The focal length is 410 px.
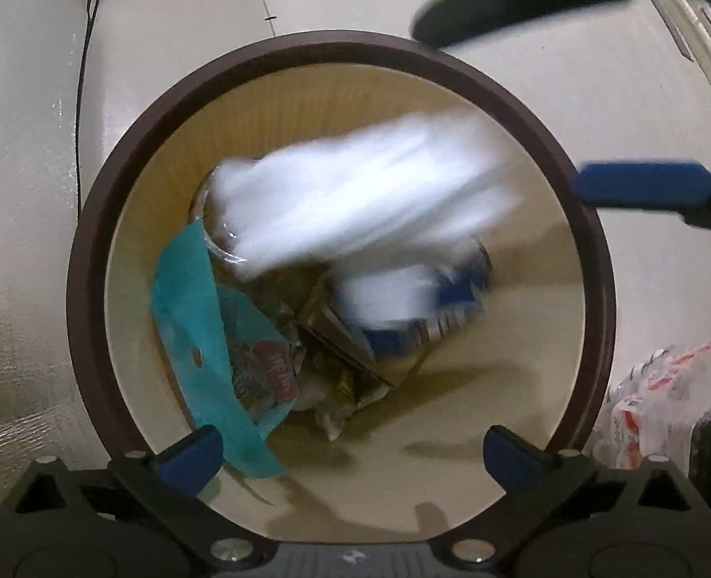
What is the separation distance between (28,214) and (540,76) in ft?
2.263

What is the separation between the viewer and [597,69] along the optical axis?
0.590 meters

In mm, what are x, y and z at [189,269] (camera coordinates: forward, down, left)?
(172, -10, 74)

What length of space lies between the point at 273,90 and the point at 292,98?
0.042ft

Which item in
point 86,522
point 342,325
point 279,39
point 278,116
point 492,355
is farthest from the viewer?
point 342,325

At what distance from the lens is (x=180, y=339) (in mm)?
174

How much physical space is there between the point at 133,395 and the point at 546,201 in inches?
8.75

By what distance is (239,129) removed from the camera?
0.187 metres

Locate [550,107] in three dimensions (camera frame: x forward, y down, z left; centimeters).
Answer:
(54.0, -29.1, -30.0)

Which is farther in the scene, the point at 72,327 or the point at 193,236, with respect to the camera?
the point at 193,236

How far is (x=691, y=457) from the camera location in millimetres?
265

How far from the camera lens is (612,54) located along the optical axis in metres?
0.615

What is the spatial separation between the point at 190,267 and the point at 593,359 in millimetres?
195

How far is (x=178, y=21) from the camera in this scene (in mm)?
431

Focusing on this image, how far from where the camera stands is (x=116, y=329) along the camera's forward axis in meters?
0.149

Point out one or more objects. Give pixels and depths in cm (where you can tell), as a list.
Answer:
- tissue [370,204]
- bin [97,243]: 13.6 cm

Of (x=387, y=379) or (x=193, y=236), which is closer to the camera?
(x=193, y=236)

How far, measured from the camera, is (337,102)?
0.203 meters
